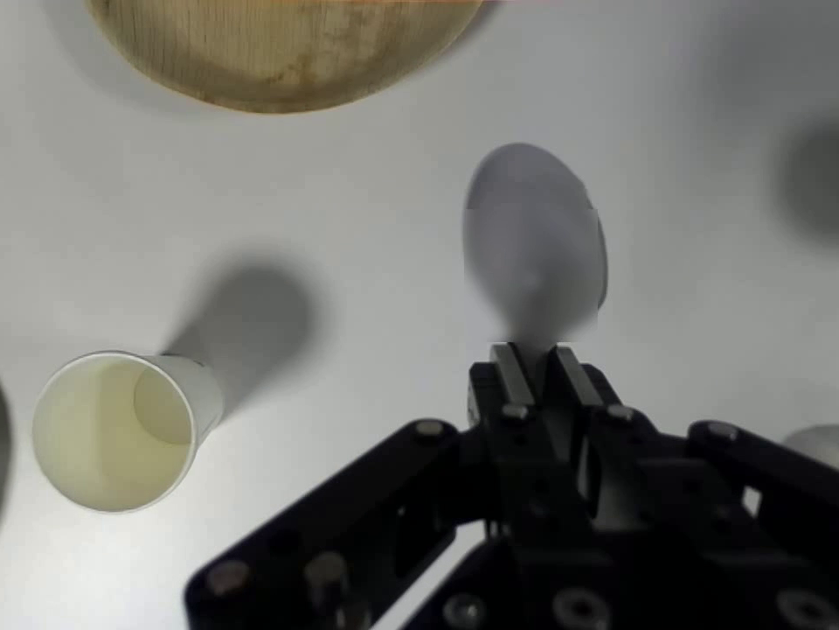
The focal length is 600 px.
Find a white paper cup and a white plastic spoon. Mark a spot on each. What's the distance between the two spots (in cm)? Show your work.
White paper cup: at (114, 434), depth ≈ 33.5 cm
White plastic spoon: at (530, 241), depth ≈ 16.7 cm
Difference in the image plane ≈ 21.9 cm
Depth difference = 33.5 - 16.7 = 16.8 cm
Distance = √(difference in the image plane² + depth difference²) = √(21.9² + 16.8²) = 27.6 cm
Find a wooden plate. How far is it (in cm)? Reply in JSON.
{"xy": [284, 56], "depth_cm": 36.2}
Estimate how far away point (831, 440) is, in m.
0.387
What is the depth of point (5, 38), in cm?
36.2
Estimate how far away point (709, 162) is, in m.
0.379
